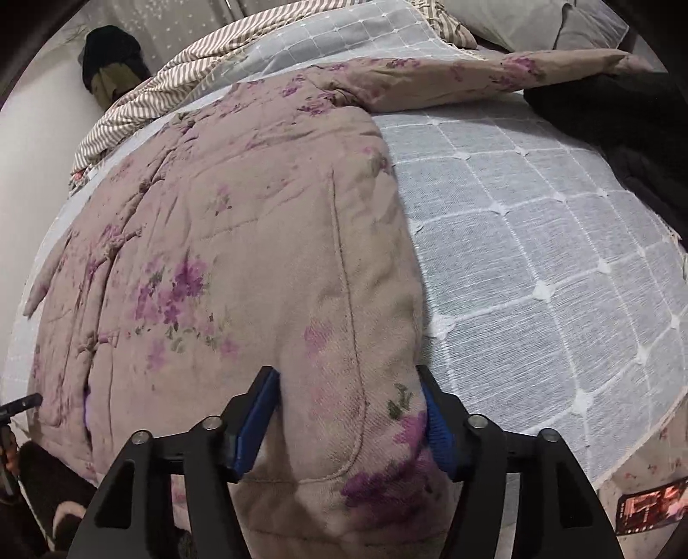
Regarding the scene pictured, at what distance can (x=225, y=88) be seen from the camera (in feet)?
1.697

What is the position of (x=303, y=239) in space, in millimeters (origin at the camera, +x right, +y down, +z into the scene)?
(-23, -33, 139)

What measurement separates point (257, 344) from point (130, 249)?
193mm

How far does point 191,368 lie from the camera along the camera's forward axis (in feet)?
0.406

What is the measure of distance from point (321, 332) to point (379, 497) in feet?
0.231

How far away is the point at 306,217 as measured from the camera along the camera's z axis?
0.145m

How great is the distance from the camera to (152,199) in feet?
0.736

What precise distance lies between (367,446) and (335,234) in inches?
3.92

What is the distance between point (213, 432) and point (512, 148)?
0.299 meters

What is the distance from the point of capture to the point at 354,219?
136 millimetres

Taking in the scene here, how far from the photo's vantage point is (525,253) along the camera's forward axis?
0.140 meters

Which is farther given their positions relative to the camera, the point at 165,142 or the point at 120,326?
the point at 165,142

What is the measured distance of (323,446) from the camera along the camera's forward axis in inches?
3.42

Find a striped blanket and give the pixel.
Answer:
(172, 86)

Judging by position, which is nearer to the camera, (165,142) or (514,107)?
(514,107)

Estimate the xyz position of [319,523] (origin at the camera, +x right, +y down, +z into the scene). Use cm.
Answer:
(-1.0, 8.5, 7.6)

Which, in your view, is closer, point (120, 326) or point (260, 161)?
point (120, 326)

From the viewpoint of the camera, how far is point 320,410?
0.095m
